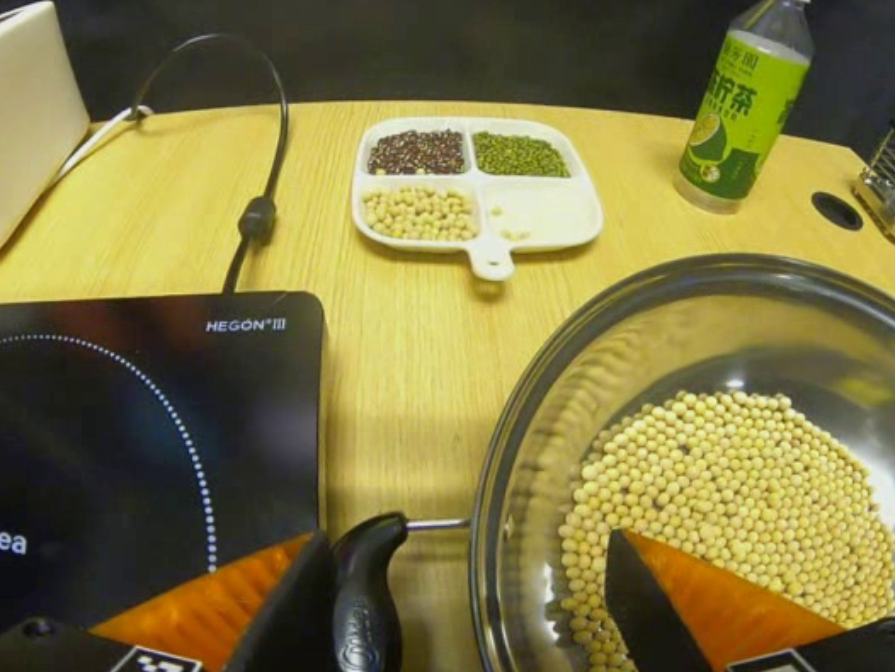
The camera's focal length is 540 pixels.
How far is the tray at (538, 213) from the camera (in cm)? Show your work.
Real size ≈ 16.3 cm
Opposite edges: (351, 193), (599, 202)
Size in pixels = √((599 − 351)² + (202 − 193)²) = 248 px
Distance = focal length × real size ÷ size in pixels = 540 × 16.3 ÷ 248 = 35.5 cm
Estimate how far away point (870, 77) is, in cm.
53.7
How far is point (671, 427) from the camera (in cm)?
23.5
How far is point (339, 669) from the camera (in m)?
0.110
